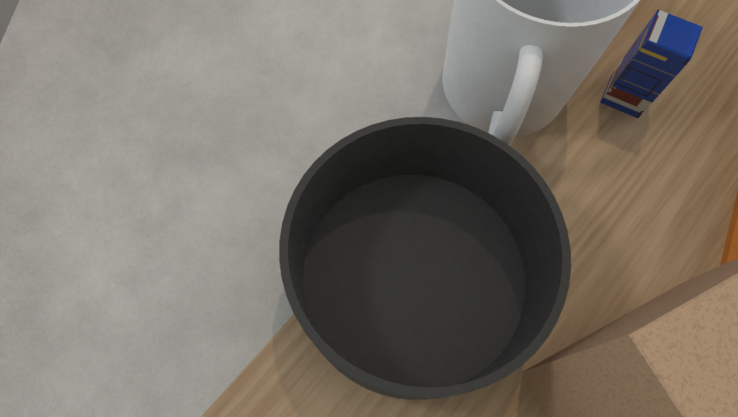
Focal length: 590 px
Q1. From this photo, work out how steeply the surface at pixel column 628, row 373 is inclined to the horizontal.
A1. roughly 90°

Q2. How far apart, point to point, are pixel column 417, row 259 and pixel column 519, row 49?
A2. roughly 114 millimetres

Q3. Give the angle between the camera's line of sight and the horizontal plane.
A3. roughly 69°

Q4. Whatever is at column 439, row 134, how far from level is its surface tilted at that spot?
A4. roughly 89°

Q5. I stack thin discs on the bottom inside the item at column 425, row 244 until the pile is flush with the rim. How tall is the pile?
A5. roughly 54 millimetres

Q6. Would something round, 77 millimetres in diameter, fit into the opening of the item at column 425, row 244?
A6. yes

